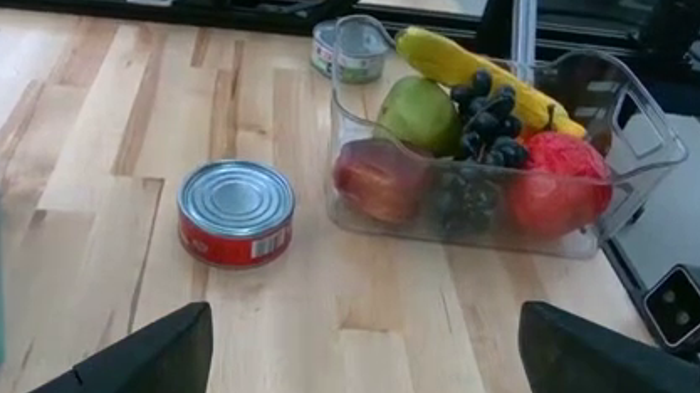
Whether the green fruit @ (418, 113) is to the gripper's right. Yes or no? yes
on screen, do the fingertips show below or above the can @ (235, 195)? below
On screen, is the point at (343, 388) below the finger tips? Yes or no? yes
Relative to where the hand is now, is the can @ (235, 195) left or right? left
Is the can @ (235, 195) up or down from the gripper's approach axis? down
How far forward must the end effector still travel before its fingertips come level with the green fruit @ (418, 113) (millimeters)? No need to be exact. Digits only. 354
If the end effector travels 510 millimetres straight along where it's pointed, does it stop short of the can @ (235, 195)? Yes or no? no
